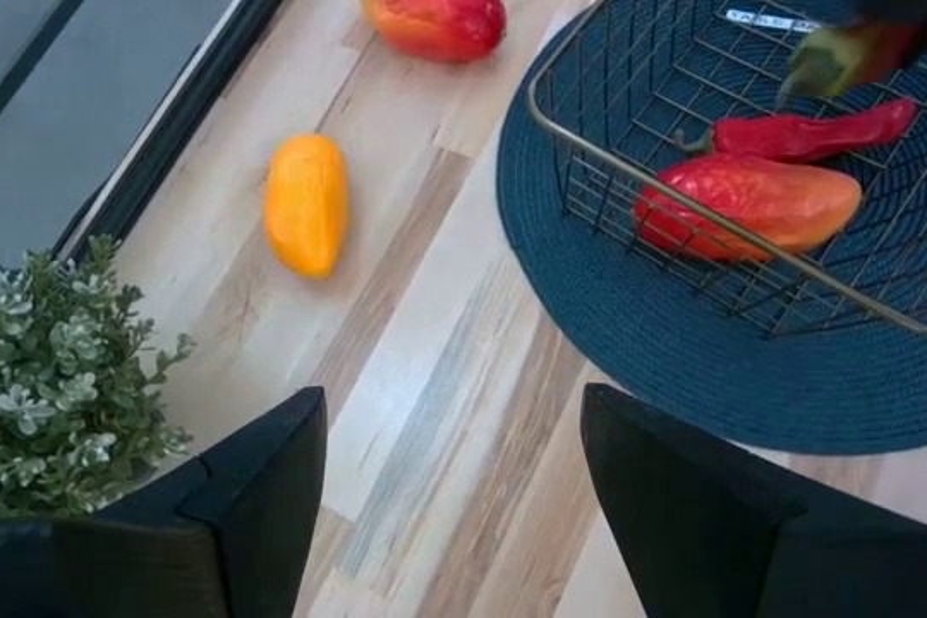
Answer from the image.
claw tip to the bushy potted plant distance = 207 millimetres
